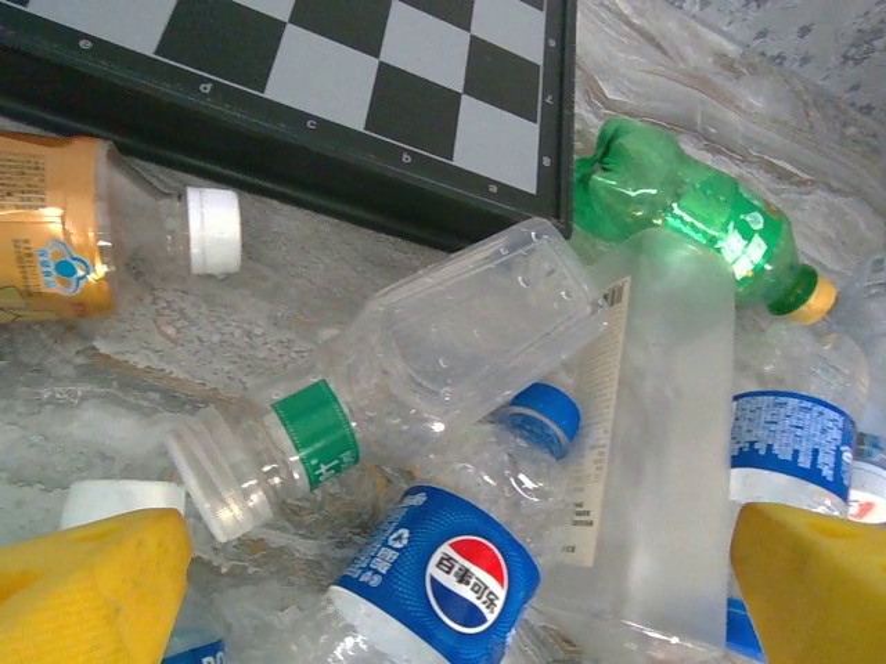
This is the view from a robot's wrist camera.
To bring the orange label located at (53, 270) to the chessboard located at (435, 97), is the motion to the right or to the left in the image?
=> right
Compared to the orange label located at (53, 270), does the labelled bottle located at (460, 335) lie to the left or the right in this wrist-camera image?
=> right
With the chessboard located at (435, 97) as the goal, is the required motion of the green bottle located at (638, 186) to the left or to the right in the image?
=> left
